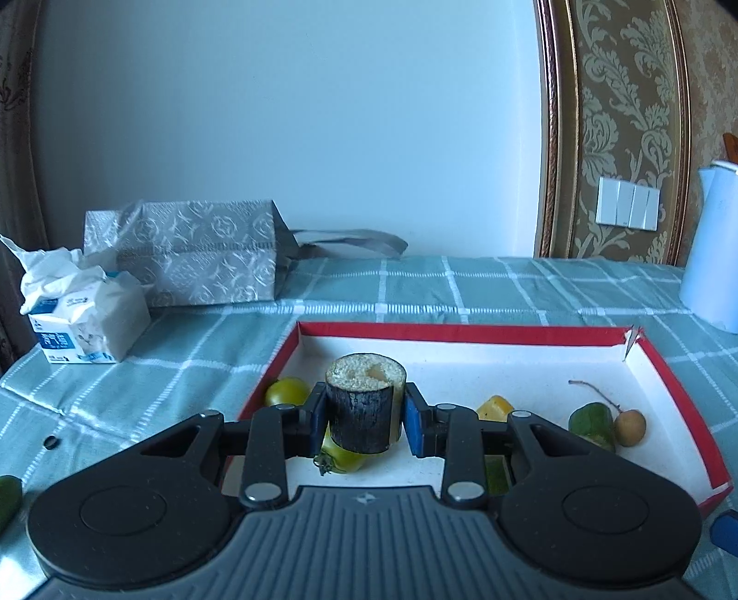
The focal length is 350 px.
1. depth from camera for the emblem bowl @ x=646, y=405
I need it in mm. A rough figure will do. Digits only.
emblem bowl not found
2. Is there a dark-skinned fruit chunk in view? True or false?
true
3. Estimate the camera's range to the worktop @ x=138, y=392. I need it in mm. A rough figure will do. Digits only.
253
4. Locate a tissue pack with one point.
x=83, y=318
